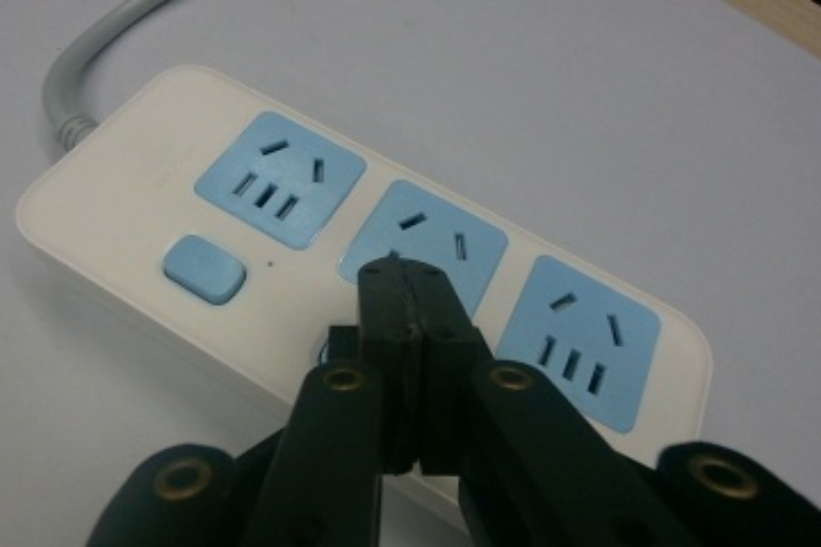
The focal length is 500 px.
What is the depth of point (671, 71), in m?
0.214
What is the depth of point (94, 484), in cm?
11.7
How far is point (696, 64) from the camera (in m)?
0.218
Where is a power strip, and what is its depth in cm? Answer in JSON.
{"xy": [217, 210], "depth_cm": 12.2}
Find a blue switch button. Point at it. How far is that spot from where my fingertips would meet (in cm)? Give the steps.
Where the fingertips would meet: at (391, 301), depth ≈ 11.2 cm
Blue switch button: at (201, 267), depth ≈ 11.3 cm
Ahead = object depth - fingertip depth = 11.3 - 11.2 = 0.1 cm
Right of the fingertips ≈ -4.3 cm
Down from the fingertips ≈ -0.8 cm
Distance = √(ahead² + right² + down²) = √(0.1² + (-4.3)² + (-0.8)²) = 4.4 cm
